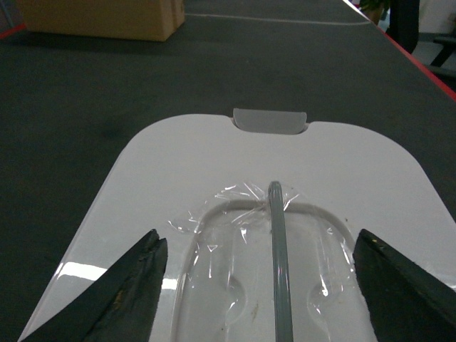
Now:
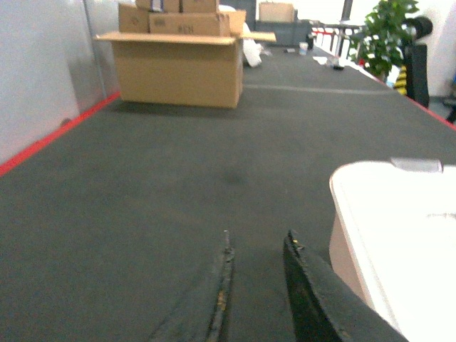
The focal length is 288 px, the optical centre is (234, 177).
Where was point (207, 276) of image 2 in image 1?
on the gripper
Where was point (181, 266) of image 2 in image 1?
out of view
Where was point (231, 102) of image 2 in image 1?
[158, 34]
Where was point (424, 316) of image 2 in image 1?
out of view
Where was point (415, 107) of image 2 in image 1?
[385, 43]
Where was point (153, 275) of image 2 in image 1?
out of view
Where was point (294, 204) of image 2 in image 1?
hidden
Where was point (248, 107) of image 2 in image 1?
[181, 41]
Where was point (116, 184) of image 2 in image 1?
out of view
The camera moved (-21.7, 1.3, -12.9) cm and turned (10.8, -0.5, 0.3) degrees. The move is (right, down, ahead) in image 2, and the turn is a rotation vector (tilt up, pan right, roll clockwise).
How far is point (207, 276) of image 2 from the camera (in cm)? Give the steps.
Same point in image 1: it moves with the camera, so can't triangulate
Estimated depth ≈ 7.7 cm
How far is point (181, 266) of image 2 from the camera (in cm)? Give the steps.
Same point in image 1: out of view, so can't triangulate
Estimated depth ≈ 44.3 cm
